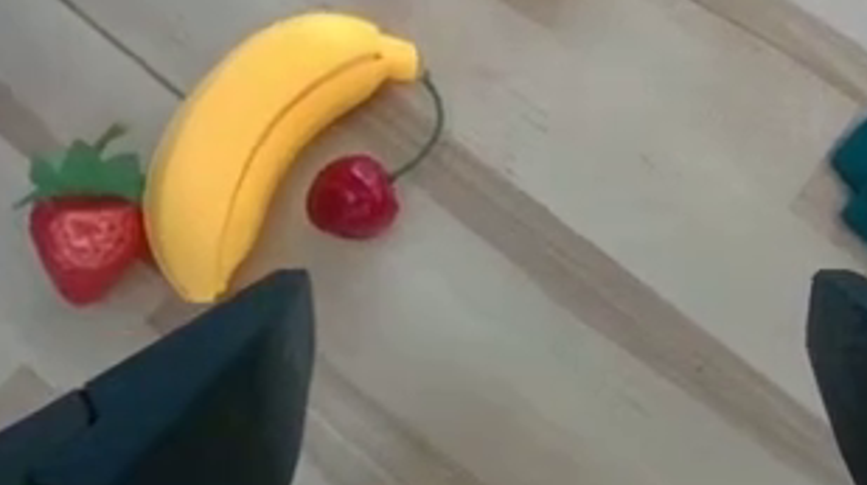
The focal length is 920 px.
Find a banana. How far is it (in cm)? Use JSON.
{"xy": [267, 144], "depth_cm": 25.3}
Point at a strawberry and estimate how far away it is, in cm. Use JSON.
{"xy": [91, 225], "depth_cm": 24.9}
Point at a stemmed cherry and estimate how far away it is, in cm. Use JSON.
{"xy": [354, 194], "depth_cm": 25.7}
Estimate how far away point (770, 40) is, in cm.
28.5
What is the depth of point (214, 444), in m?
0.07
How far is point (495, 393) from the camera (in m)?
0.26
